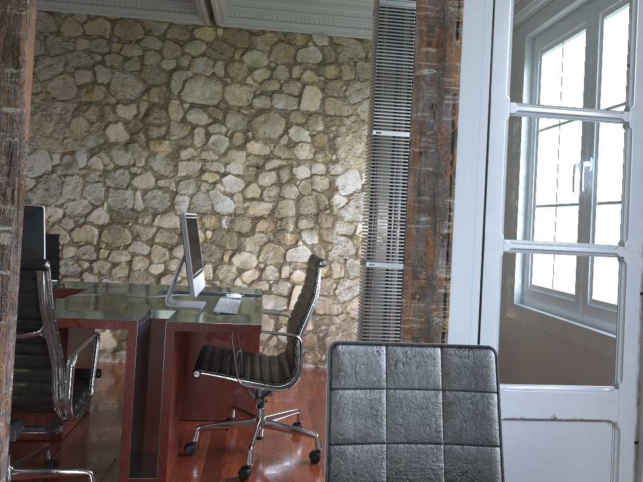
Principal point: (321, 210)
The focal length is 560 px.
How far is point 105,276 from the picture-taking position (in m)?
4.45

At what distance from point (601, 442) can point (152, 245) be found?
357 centimetres

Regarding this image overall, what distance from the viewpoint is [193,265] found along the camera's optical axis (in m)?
2.79

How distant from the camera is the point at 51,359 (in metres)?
2.07

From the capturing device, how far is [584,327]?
1.76 meters

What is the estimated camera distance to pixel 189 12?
4.52 metres

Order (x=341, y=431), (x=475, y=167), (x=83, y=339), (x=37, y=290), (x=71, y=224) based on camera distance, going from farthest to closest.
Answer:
(x=71, y=224), (x=83, y=339), (x=37, y=290), (x=475, y=167), (x=341, y=431)

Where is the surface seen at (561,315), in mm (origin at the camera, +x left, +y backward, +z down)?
(-759, -1757, 335)

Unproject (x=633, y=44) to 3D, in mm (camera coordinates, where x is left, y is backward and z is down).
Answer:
(-1006, -1790, -532)

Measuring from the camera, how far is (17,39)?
1667mm

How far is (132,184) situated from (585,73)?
11.8 feet

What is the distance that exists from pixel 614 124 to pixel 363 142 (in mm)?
2983

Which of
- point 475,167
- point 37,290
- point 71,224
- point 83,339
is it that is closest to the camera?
point 475,167

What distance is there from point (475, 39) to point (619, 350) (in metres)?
1.09

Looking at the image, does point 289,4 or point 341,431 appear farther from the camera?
point 289,4

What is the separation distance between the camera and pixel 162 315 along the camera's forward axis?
2.74 m

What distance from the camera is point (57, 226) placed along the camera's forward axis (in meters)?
4.43

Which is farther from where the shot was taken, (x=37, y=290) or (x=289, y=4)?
(x=289, y=4)

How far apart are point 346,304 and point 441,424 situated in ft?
10.9

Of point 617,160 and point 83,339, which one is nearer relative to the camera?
point 617,160

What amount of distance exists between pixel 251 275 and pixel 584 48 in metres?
3.31

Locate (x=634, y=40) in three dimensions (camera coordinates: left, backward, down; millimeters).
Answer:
(-1008, -1790, -546)

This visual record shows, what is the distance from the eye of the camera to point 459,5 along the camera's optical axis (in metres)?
1.72
